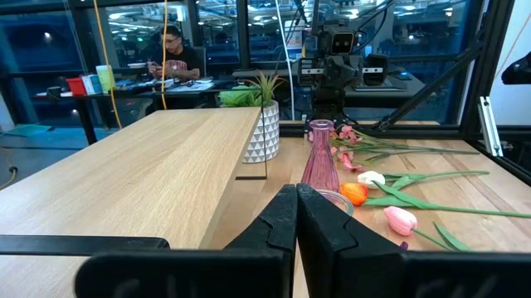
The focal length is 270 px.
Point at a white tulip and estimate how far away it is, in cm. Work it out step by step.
Location: (369, 176)
Edge pixels: (358, 179), (384, 179)
Size in pixels = 384 − 358 = 26 px
Physical size ≈ 4.5 cm
Distance = focal length × physical size ÷ size in pixels = 270 × 4.5 ÷ 26 = 46.7 cm
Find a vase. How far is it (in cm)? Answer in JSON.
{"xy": [319, 177], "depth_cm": 40.7}
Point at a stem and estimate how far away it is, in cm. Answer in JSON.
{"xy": [419, 232], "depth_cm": 36.9}
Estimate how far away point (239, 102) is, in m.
0.602
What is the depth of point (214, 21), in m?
3.263
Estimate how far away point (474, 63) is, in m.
0.642
